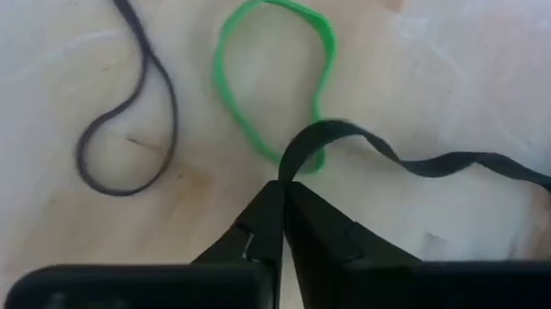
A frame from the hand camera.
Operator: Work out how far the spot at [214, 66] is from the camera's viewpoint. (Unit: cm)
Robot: 11.7 centimeters
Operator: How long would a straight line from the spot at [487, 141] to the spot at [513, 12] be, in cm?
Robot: 6.5 centimeters
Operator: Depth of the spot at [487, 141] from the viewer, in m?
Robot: 0.148 meters
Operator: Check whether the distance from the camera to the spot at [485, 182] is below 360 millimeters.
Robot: yes
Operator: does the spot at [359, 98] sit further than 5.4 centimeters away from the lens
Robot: yes
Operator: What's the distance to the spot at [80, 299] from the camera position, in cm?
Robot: 3.3 centimeters
